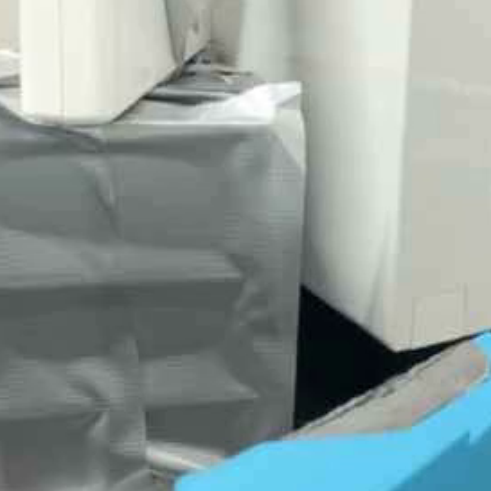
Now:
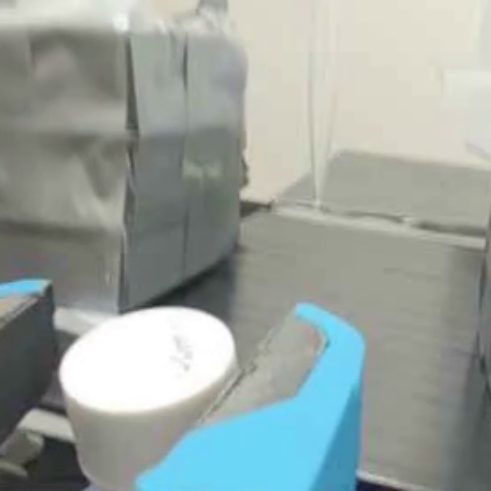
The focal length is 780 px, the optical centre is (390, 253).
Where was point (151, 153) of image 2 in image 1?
out of view
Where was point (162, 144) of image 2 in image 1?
out of view
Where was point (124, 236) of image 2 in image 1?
out of view
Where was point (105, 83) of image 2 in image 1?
out of view
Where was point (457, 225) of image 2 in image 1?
hidden
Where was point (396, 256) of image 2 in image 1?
out of view
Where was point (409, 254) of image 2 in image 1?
out of view
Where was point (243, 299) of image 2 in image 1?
out of view
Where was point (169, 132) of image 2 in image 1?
out of view
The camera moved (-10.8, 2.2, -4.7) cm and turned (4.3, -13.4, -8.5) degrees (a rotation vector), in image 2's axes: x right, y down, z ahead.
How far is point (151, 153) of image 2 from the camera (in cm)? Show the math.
Match in image 1: out of view, so can't triangulate
Estimated depth ≈ 31.0 cm
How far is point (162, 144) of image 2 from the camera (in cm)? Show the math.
Match in image 1: out of view, so can't triangulate
Estimated depth ≈ 31.6 cm
